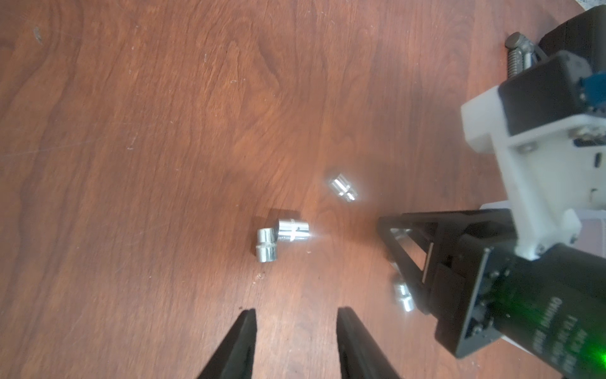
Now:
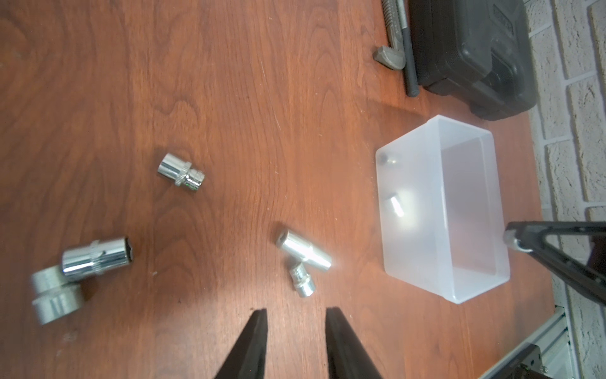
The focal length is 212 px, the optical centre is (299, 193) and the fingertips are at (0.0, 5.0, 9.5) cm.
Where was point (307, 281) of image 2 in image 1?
[408, 298]
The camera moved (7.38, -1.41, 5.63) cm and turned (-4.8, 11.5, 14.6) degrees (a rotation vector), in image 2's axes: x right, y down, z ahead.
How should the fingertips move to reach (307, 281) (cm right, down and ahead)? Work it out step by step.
Same point in image 1: (408, 298)
Lens distortion: small
Without the rotation = (408, 298) rotated by (4.8, -11.5, -14.6) degrees = (374, 247)
Shift in x = 374 - 307 = 67 px
Pixels from centre = 374 - 299 = 75 px
Depth = (focal length * move right - pixels from centre * move ahead) / shift = (212 * 7.38 - 75 * 5.63) / 67 = (1564.56 - 422.25) / 67 = 1142.31 / 67 = 17.0 cm
Right of the camera ~ 0.7 cm
Down from the camera ~ 6.6 cm
From the fingertips = (right, down, depth) - fingertips = (0.7, 6.6, 17.0) - (0.0, 5.0, 9.5) = (0.7, 1.6, 7.5) cm
Would the fingertips close on that exact spot? no
